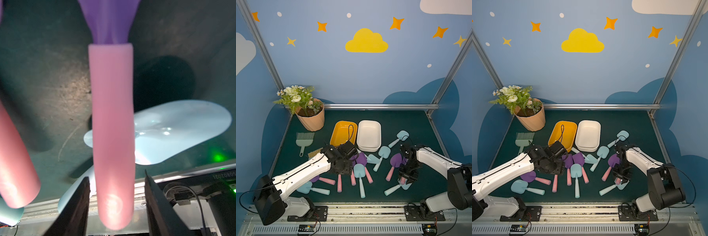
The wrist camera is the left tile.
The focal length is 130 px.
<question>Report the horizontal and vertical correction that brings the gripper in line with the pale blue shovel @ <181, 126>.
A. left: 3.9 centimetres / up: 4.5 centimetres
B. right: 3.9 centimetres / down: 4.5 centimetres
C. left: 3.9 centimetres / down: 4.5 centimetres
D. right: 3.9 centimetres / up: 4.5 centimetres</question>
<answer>D. right: 3.9 centimetres / up: 4.5 centimetres</answer>
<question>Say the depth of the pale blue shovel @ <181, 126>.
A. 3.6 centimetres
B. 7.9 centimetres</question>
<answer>B. 7.9 centimetres</answer>
